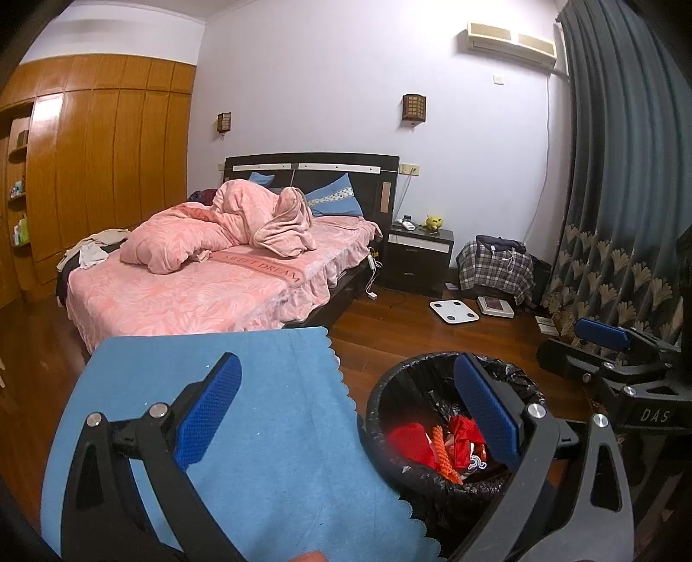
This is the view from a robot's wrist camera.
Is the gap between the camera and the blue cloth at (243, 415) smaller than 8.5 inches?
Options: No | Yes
No
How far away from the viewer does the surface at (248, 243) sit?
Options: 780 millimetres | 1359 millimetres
1359 millimetres
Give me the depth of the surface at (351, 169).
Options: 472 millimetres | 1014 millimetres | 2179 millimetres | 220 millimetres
2179 millimetres
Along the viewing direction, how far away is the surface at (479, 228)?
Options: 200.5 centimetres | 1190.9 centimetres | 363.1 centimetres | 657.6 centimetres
200.5 centimetres
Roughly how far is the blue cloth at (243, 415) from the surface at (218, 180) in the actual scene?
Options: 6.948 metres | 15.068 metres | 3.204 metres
3.204 metres
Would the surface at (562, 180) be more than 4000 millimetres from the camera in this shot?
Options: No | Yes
No
